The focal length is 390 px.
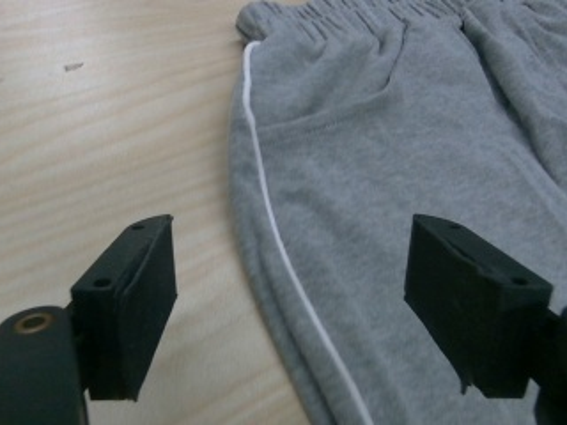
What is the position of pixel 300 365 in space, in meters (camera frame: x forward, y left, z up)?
(0.134, -0.006, -0.054)

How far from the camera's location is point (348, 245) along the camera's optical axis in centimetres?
16.3

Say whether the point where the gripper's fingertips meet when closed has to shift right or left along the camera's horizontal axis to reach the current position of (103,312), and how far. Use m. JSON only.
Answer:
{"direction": "left", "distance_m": 0.035}

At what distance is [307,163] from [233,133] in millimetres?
37

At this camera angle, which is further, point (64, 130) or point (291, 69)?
point (291, 69)

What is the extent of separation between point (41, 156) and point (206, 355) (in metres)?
0.106

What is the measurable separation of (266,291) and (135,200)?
0.210ft

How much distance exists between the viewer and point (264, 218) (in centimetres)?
15.9

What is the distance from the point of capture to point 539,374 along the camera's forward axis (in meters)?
0.070

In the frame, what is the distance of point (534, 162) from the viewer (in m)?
0.211

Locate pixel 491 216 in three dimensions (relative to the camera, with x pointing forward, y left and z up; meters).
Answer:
(0.184, -0.097, -0.002)

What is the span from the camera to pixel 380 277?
0.158 meters

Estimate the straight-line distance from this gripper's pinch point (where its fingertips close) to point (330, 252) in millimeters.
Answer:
49

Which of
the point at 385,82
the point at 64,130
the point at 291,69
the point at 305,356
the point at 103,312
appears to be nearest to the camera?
the point at 103,312

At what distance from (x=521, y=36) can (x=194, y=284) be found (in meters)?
0.280

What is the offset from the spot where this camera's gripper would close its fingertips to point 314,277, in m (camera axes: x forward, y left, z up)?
(0.038, -0.009, -0.018)

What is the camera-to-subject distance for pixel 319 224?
16.5cm

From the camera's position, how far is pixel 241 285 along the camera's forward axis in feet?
0.474

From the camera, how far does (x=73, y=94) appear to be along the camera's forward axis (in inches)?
6.78

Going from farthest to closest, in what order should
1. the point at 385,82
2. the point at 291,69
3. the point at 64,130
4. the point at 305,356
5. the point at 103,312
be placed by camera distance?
the point at 385,82 → the point at 291,69 → the point at 64,130 → the point at 305,356 → the point at 103,312

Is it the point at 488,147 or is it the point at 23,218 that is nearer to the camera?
the point at 23,218

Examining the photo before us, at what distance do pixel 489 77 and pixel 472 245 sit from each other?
0.668ft

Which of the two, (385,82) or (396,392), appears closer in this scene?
(396,392)

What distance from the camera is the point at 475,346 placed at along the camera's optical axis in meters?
0.076

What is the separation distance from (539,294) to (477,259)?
1.2 cm

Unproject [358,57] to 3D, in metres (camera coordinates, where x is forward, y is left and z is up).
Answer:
(0.215, -0.041, 0.086)

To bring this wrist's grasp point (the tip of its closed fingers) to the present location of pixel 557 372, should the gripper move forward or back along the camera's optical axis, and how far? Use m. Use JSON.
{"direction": "back", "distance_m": 0.048}
